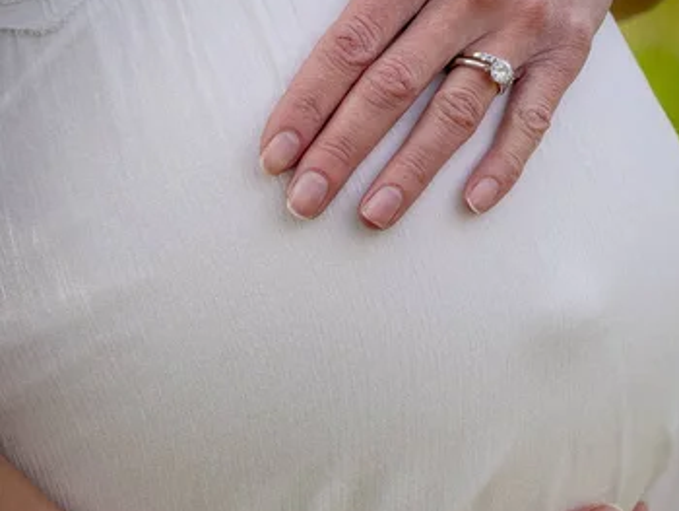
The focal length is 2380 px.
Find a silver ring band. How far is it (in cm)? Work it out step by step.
Location: (487, 67)
Endpoints: (456, 55), (515, 78)
Span in pixels = √((515 − 456)² + (78 − 55)²) = 63 px
True span ≈ 2.3 cm
Distance from the camera = focal length × true span / span in pixels = 2380 × 2.3 / 63 = 86.9 cm
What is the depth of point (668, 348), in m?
0.902
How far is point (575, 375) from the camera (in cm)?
86.8
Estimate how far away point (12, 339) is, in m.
0.817
